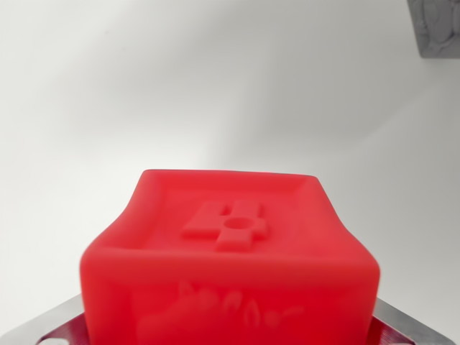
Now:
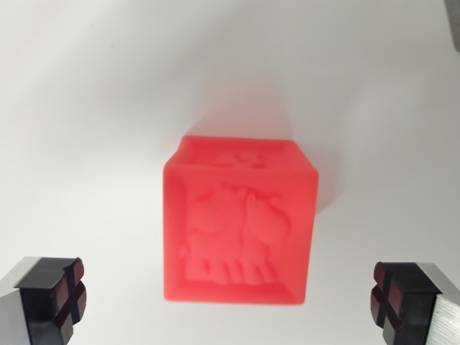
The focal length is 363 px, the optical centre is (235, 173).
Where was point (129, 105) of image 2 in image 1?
[136, 102]
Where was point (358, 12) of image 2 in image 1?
[335, 24]
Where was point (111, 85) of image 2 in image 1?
[122, 85]
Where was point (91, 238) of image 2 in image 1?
[102, 220]
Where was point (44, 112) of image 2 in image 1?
[62, 108]
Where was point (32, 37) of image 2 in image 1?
[53, 43]
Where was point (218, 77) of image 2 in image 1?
[214, 79]
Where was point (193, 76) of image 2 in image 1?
[193, 78]
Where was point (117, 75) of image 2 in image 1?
[127, 76]
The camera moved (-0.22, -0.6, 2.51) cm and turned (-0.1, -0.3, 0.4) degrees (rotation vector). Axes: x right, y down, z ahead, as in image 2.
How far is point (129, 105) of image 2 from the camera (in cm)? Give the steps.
In image 1: (136, 102)
Lens distortion: small
Corrected for the turn = (136, 102) rotated by (0.1, 0.3, -0.4) degrees = (138, 102)
Parallax in x = 138 − 129 = 9 px, too small to triangulate
Depth by eye ≈ 17.1 cm
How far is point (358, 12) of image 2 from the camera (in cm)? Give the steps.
In image 1: (335, 24)
Lens distortion: small
Corrected for the turn = (335, 24) rotated by (0.1, 0.3, -0.4) degrees = (336, 22)
Parallax in x = 336 − 358 = -22 px
Pixels from centre = 336 − 235 = 101 px
Depth = (focal length × move right − pixels from centre × move ahead) / parallax = (363 × (-0.22) − 101 × 2.51) / (-22) = (-79.86 − 253.51) / (-22) = -333.37 / (-22) = 15.2 cm
